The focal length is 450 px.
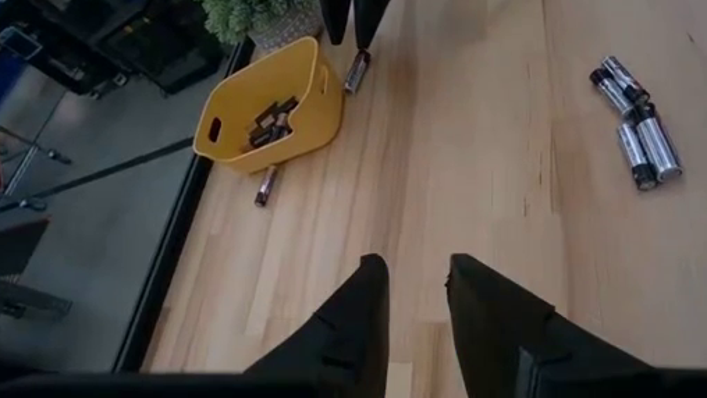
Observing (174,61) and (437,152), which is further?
(174,61)

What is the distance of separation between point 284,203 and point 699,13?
1.138 ft

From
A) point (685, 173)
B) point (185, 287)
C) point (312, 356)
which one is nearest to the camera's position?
point (312, 356)

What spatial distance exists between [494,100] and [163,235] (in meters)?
0.369

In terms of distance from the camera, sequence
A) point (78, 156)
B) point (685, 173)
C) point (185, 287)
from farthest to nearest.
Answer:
point (78, 156)
point (185, 287)
point (685, 173)

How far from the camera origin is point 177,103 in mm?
2917

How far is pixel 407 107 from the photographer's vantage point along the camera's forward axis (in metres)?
0.396

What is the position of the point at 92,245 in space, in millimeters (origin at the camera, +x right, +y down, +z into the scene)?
(-1497, 268, 2626)

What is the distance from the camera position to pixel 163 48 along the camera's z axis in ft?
8.970

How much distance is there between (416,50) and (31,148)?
4153 mm

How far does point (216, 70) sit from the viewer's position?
282.9 cm

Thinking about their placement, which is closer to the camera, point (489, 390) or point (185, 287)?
point (489, 390)

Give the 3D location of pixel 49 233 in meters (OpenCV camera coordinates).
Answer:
(-2.058, 0.231, 3.100)

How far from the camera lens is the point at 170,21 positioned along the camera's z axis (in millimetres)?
2575

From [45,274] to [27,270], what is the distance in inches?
12.40

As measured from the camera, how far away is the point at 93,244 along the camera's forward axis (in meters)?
2.625

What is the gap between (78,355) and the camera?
2143 millimetres

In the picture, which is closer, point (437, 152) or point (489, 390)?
point (489, 390)

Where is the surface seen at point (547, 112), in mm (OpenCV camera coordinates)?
(136, -61, 310)

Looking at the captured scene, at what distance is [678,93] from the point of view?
26.2 centimetres

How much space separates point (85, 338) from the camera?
2171 millimetres

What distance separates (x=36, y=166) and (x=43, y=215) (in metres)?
0.785

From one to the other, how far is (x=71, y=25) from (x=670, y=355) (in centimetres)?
400.8
